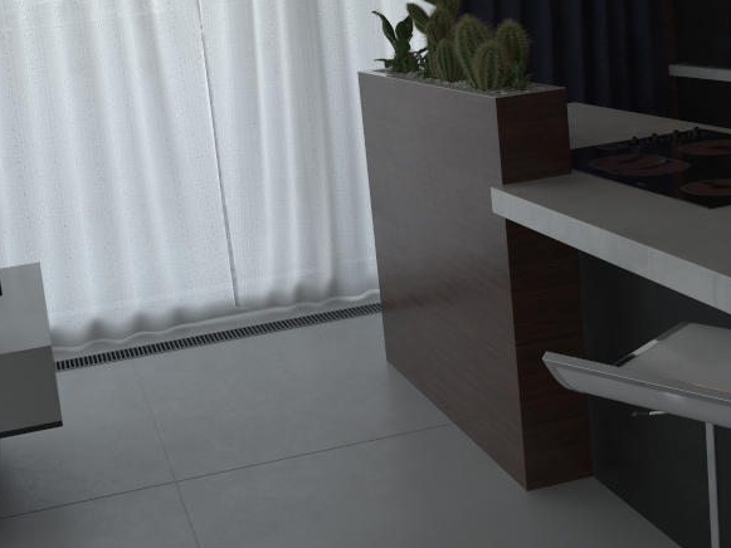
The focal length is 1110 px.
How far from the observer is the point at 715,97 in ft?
14.2

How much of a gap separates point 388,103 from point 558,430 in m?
1.07

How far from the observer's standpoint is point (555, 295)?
106 inches

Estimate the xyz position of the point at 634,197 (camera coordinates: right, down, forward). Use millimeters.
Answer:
(554, -160, 2342)

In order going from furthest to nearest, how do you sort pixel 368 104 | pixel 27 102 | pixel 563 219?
1. pixel 27 102
2. pixel 368 104
3. pixel 563 219

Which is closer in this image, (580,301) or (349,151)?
(580,301)

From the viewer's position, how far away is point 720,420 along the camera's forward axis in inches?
60.4

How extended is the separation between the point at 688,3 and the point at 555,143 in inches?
81.6

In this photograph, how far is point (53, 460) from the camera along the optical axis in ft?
10.5

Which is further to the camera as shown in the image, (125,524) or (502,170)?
(125,524)

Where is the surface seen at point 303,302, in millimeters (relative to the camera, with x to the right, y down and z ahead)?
(-247, 111, 4457)

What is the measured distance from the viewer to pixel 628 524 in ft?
8.57

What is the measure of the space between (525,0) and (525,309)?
2065 millimetres

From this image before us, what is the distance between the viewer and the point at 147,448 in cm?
322

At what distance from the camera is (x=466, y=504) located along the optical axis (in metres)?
2.76

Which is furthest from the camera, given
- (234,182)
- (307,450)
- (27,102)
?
(234,182)

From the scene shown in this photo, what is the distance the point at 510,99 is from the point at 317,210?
1.82m

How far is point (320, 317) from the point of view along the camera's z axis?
4243 mm

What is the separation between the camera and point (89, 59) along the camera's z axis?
388cm

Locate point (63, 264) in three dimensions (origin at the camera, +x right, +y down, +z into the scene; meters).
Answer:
(-1.11, -0.03, 4.05)

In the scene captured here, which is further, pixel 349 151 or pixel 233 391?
pixel 349 151

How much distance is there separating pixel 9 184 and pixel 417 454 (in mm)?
1867

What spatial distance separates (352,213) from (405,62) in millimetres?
1147
